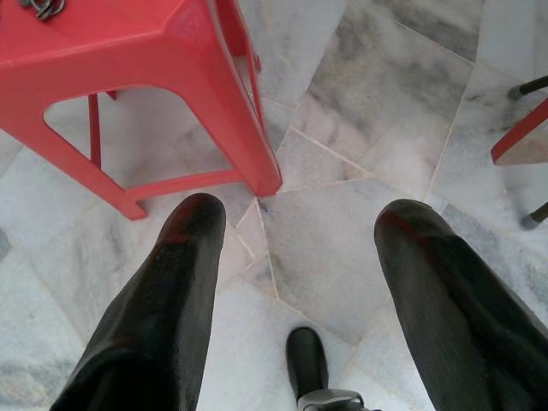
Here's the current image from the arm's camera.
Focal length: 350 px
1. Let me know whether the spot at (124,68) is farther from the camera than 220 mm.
yep
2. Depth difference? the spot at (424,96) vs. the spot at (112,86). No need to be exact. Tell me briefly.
Something like 417 mm.
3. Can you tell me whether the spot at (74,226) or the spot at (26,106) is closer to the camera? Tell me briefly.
Closer: the spot at (26,106)
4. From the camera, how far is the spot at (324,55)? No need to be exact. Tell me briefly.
Maybe 786 mm.
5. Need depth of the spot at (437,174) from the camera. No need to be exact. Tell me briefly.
702 mm, roughly.
